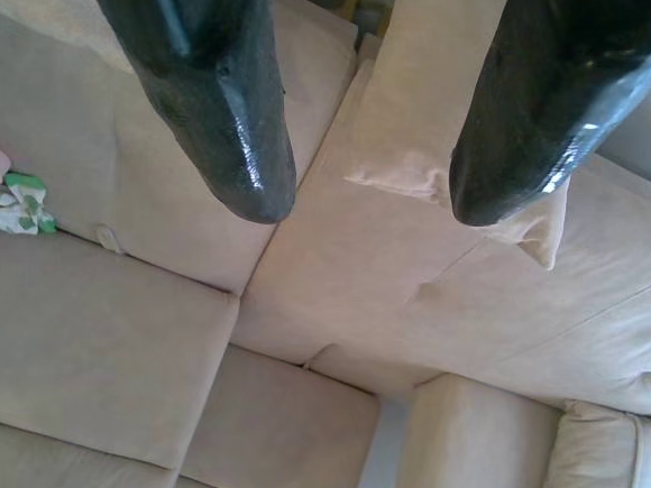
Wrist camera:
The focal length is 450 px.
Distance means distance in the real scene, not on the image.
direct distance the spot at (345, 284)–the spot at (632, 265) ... 50cm
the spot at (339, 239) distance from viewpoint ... 81cm
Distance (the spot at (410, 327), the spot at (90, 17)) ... 80cm
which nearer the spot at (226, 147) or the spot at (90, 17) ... The spot at (226, 147)
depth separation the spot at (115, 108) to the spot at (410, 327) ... 32cm
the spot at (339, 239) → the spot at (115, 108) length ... 41cm
